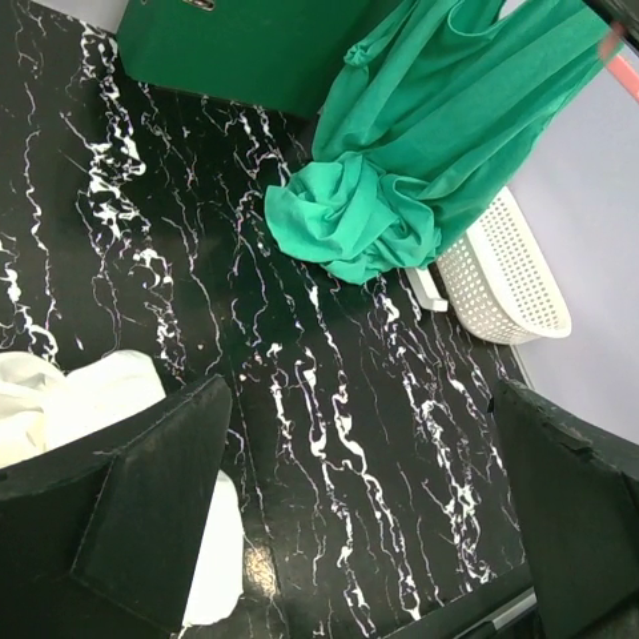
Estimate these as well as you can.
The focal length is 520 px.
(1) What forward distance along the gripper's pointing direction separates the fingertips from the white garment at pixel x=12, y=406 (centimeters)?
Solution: 9.0 cm.
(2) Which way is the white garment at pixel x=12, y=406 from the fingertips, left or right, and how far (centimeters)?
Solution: Left by 22.9 cm.
